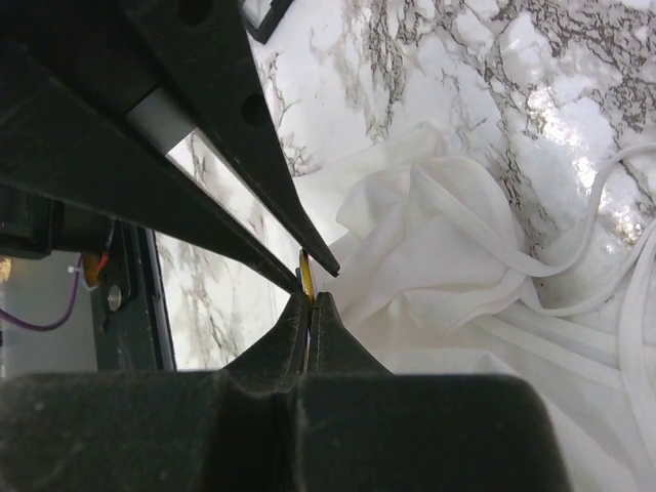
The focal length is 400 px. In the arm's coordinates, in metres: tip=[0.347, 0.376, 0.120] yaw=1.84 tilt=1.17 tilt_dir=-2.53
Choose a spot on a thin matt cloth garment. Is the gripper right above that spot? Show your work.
Thin matt cloth garment: at (434, 289)
Going straight down, the gripper lands at: (379, 304)
Offset right in the image ≈ 0.021 m
Offset up in the image ≈ 0.007 m
Image right, in the arm's axes = (cos(yaw), sin(yaw)) = (cos(1.84), sin(1.84)) = (-0.266, 0.964)
Image up, in the arm's axes = (-sin(yaw), cos(yaw)) = (-0.964, -0.266)
Move = offset right × image right + offset up × image up = 0.021 × (-0.266, 0.964) + 0.007 × (-0.964, -0.266) = (-0.012, 0.018) m
Goal = tip + move = (0.347, 0.376) + (-0.012, 0.018) = (0.335, 0.394) m
Distance to move = √((-0.012)² + 0.018²) = 0.022 m
Lined up (within 0.02 m)? 0.022 ≥ 0.02, so no
